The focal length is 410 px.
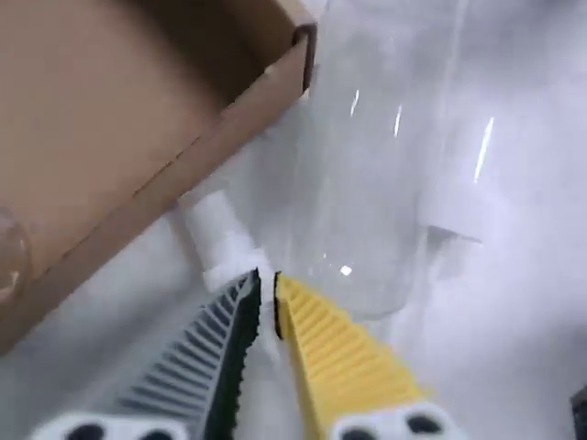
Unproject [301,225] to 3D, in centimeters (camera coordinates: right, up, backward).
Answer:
(0.2, -0.2, -15.0)

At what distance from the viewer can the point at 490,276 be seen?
15.0cm

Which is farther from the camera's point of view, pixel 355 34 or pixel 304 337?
pixel 355 34

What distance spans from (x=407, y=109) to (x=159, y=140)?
91 millimetres

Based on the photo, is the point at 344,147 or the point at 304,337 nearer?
the point at 304,337

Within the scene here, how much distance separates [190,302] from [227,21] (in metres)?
0.101

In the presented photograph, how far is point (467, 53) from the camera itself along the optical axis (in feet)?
0.509

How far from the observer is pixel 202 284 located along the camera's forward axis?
0.148m

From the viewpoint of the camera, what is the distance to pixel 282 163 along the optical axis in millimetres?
152

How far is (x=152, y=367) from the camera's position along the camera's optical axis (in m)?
0.088

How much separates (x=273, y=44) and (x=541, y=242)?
0.382ft

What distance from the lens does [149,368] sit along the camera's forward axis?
88mm

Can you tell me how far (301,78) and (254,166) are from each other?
0.035 m

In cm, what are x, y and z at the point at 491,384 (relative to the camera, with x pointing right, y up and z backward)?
(7.0, -5.8, -14.7)

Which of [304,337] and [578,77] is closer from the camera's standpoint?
[304,337]

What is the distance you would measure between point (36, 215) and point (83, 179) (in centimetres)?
2.1

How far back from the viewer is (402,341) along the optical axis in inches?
5.83

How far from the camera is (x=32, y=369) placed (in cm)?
14.5

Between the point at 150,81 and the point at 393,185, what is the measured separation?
0.096 metres

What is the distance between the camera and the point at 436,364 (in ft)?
0.484

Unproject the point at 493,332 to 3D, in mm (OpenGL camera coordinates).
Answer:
(71, -40, -148)
